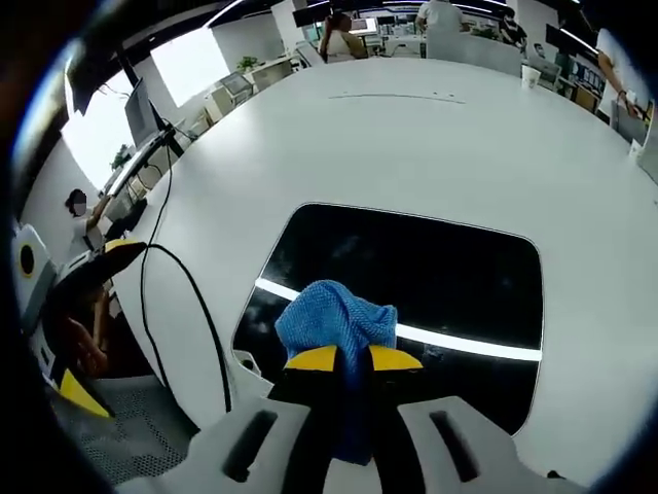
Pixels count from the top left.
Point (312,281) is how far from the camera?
16.4 cm
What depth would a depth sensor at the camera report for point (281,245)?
19.1 cm
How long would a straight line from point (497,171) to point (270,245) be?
25.9 cm
